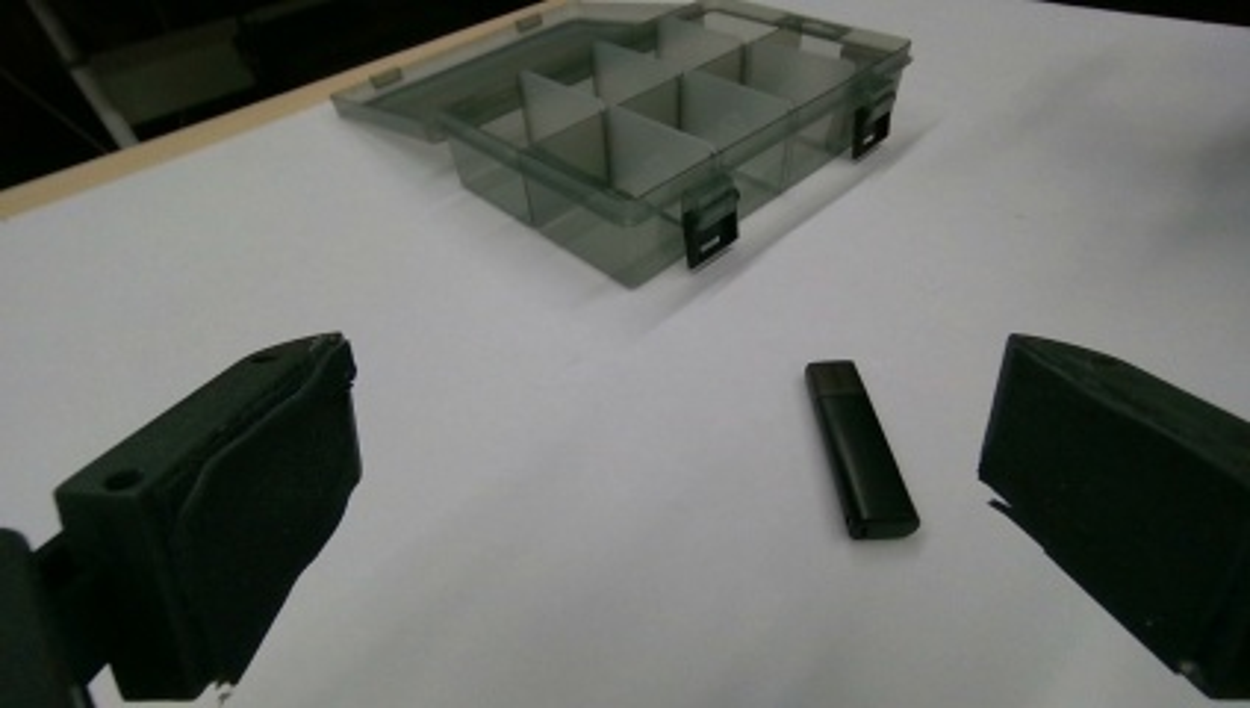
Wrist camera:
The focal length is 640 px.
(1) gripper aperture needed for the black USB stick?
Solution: 0.6 inches.
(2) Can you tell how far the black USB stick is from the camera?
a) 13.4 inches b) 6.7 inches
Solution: b
